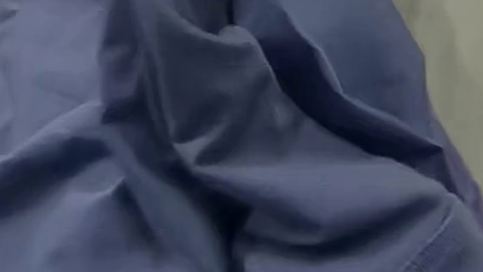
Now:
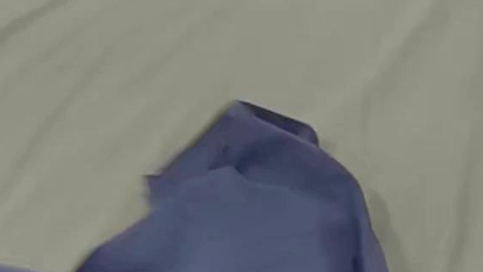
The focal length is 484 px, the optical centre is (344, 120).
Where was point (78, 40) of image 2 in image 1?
out of view
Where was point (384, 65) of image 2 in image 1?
out of view
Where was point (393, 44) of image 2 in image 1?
out of view
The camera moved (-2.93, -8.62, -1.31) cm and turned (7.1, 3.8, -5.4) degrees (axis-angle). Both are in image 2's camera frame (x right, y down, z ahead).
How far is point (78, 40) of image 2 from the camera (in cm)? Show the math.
In image 1: out of view, so can't triangulate
Estimated depth ≈ 45.8 cm
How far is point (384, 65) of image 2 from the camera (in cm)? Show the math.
In image 1: out of view, so can't triangulate
Estimated depth ≈ 39.0 cm
